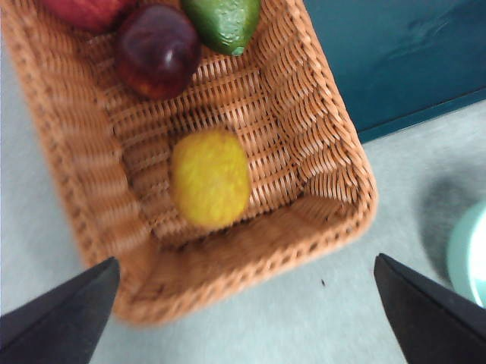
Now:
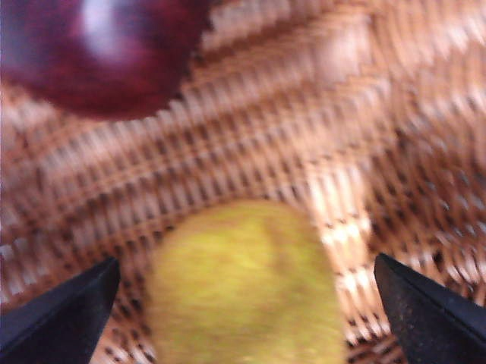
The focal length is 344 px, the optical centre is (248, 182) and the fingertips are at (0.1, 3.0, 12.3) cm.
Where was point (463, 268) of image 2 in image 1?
[305, 174]
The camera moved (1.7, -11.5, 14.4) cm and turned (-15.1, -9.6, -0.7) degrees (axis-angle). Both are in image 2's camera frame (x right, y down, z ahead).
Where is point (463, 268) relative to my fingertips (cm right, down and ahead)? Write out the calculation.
In image 1: (305, 174)
Lens distortion: small
Corrected for the turn = (305, 174) rotated by (15.1, 9.6, 0.7) degrees = (371, 79)
Shift in y = 79 - 268 = -189 px
Pixels from centre = 79 - 182 = -103 px
Depth = (focal length * move down - pixels from centre * move ahead) / shift = (344 * (-11.5) - (-103) * 14.4) / (-189) = (-3956 - (-1483.2)) / (-189) = -2472.8 / (-189) = 13.1 cm
Right of the camera = (x - centre x) * depth / focal length = (463 - 248) * 13.1 / 344 = 8.2 cm
Down from the camera = (y - centre y) * depth / focal length = (268 - 182) * 13.1 / 344 = 3.3 cm
Offset = (right, down, depth) - fingertips = (8.2, 3.3, 13.1) - (0.1, 3.0, 12.3) = (8.1, 0.3, 0.8) cm
Between the fingers? no
